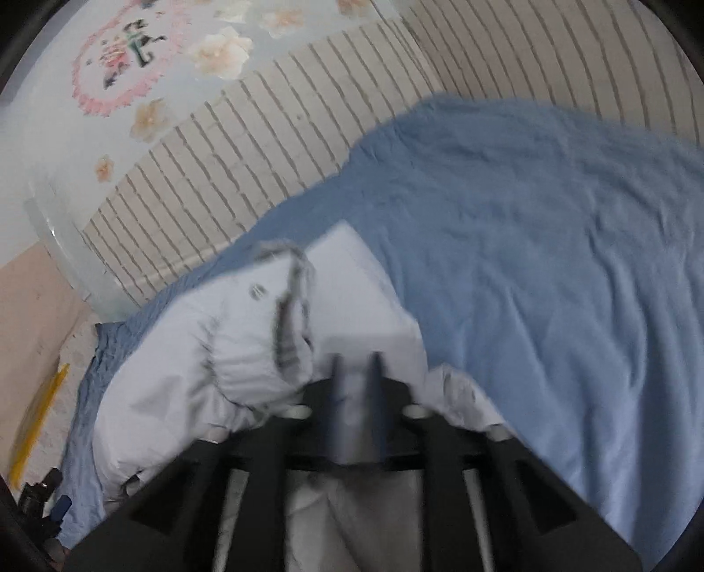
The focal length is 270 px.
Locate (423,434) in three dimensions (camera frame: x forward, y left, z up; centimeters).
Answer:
(6.7, -2.0, -4.0)

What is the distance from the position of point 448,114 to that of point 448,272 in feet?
2.473

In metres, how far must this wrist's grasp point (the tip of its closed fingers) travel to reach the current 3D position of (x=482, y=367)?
0.129

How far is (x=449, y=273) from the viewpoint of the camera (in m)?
0.309

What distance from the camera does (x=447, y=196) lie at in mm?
464

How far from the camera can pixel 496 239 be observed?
0.306m

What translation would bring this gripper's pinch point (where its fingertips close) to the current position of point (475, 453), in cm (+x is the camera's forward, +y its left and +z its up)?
(-6.8, -3.4, -1.0)

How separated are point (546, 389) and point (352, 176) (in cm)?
87.5

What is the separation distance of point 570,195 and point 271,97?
1.125 m

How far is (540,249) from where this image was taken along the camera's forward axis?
252mm

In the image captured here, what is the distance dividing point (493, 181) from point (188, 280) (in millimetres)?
1135

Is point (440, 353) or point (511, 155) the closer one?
point (440, 353)

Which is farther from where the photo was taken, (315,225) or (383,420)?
(315,225)

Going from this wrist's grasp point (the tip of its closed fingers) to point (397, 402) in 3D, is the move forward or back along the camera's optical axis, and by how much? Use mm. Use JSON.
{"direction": "back", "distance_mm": 44}

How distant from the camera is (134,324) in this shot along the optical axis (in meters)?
0.977

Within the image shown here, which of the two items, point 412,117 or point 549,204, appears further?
point 412,117

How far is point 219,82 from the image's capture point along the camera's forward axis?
0.789 metres

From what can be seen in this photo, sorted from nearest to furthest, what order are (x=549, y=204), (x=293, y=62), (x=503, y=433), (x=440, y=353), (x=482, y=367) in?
(x=503, y=433)
(x=482, y=367)
(x=440, y=353)
(x=549, y=204)
(x=293, y=62)

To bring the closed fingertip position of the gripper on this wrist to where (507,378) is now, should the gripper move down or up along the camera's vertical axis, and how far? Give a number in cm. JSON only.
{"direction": "down", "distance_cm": 3.0}

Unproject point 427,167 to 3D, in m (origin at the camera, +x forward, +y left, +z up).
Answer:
(0.625, -0.193, 0.318)

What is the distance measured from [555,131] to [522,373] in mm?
612

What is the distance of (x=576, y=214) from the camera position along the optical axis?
25.4cm

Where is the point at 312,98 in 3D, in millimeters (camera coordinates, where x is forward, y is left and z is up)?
(937, 170, 824)

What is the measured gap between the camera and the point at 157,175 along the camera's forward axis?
897 mm

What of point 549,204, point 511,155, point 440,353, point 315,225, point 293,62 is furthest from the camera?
point 293,62

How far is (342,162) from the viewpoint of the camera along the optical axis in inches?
43.37

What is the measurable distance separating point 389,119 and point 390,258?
0.987 metres
